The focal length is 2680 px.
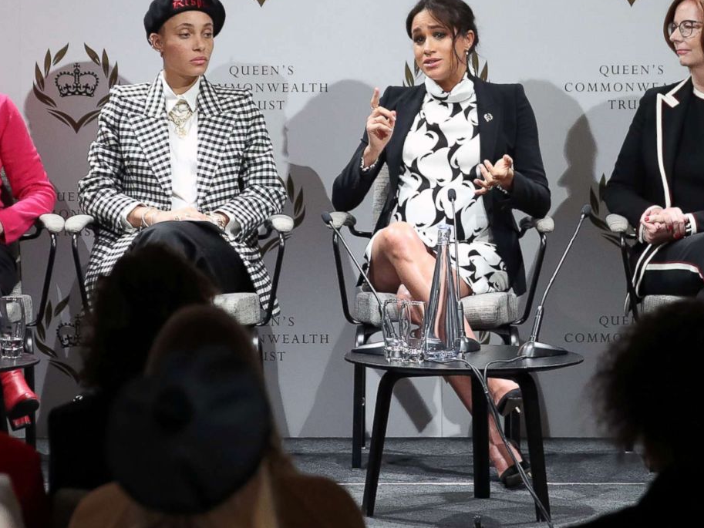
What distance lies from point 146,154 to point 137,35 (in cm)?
92

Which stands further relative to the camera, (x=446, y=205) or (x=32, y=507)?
(x=446, y=205)

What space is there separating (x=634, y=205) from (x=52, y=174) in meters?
2.45

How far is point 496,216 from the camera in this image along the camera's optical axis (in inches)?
351

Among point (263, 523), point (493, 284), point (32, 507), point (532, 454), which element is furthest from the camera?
point (493, 284)

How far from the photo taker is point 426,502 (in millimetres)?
7733

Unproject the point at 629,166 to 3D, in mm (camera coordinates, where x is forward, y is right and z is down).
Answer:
(8943, 928, -325)

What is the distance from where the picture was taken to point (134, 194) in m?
9.13

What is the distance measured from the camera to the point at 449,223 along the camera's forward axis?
350 inches

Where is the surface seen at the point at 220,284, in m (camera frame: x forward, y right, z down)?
(8.48, -0.41, 0.06)

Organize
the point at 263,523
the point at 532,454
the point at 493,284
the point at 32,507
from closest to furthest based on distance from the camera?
1. the point at 263,523
2. the point at 32,507
3. the point at 532,454
4. the point at 493,284

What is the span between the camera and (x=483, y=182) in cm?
861

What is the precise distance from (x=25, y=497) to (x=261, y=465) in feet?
4.65

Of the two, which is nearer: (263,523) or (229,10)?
(263,523)

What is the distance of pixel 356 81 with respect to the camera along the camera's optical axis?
9881 mm

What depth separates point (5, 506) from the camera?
2989mm

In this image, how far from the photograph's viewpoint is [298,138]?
997 cm

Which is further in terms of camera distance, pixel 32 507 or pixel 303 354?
pixel 303 354

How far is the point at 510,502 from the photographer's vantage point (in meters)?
7.68

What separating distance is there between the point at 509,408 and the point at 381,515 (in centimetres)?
51

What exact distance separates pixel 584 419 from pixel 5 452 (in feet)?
20.4

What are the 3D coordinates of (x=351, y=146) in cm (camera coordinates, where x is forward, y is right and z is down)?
(995, 0, -44)

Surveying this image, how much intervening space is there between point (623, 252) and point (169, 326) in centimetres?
552
